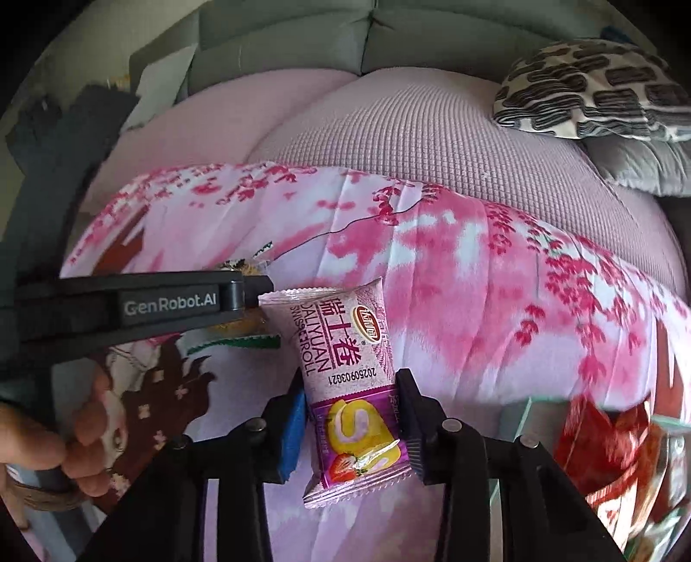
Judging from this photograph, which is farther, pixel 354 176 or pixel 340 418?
pixel 354 176

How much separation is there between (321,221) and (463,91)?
38.8 centimetres

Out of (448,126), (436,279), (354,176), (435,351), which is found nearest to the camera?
(435,351)

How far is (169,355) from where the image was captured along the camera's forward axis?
0.534 ft

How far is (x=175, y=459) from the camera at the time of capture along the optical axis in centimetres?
5.5

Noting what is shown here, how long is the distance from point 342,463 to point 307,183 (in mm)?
226

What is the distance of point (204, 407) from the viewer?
145 millimetres

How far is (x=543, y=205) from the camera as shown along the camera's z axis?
0.20 metres

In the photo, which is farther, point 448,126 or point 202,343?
point 448,126

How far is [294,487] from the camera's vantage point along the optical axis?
0.392ft

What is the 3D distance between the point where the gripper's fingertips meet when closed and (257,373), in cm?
6.3

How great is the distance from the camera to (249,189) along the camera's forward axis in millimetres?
236

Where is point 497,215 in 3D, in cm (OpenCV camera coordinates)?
(12.5, -7.6, 19.2)

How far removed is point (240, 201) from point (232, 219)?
0.03 m

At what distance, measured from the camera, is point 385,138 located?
0.853 feet

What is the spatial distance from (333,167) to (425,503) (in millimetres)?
287

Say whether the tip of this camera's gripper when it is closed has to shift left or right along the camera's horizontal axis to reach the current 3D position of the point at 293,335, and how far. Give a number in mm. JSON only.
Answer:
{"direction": "left", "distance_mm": 23}

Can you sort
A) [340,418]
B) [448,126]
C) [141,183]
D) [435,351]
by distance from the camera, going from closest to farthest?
[340,418] < [435,351] < [448,126] < [141,183]

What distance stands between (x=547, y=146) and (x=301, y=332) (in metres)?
0.37

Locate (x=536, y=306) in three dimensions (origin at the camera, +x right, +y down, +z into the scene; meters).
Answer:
(0.128, 0.001, 0.150)

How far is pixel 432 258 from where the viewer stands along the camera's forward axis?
176 mm

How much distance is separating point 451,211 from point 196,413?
24.0 centimetres

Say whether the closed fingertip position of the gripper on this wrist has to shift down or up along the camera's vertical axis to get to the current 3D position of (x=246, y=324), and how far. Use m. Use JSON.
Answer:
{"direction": "up", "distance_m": 0.025}

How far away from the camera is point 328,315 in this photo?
0.324ft

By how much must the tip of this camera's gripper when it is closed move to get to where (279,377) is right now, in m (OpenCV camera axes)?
(-0.043, 0.006, 0.021)

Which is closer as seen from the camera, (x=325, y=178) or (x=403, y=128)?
(x=325, y=178)

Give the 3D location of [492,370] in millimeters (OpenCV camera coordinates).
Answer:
(85, 39, 139)
